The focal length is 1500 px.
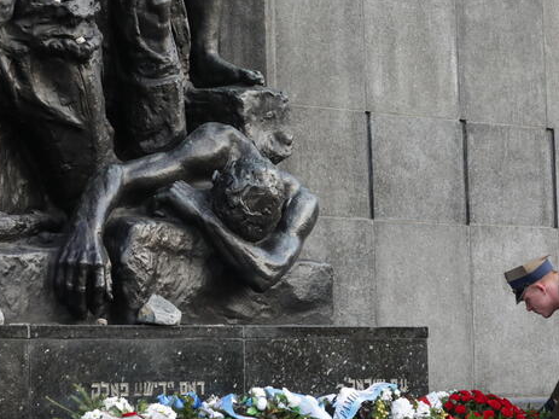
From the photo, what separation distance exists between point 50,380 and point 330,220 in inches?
156

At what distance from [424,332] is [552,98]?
3997 mm

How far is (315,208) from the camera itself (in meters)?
9.80

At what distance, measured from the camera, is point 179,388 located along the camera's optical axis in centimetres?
843

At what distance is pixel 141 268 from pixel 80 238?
396 mm

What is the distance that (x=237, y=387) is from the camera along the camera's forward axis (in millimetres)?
8652

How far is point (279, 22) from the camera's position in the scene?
1157cm

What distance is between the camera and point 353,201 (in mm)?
11704

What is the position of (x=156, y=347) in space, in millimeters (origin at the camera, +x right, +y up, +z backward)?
(-684, -765, -8376)

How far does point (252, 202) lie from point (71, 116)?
121cm

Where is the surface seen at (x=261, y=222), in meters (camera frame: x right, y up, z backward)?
(-0.11, -0.08, -9.26)

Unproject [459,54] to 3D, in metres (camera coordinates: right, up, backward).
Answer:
(1.48, 1.27, -12.33)

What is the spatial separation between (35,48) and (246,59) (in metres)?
2.67

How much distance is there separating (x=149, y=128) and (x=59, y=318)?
1744 mm

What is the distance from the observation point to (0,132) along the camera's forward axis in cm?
929

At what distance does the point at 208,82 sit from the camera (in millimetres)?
10624

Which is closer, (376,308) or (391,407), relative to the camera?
(391,407)

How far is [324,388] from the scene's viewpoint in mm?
9024

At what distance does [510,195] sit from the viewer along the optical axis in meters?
12.5

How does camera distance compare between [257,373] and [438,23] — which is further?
[438,23]

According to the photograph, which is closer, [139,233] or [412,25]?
[139,233]
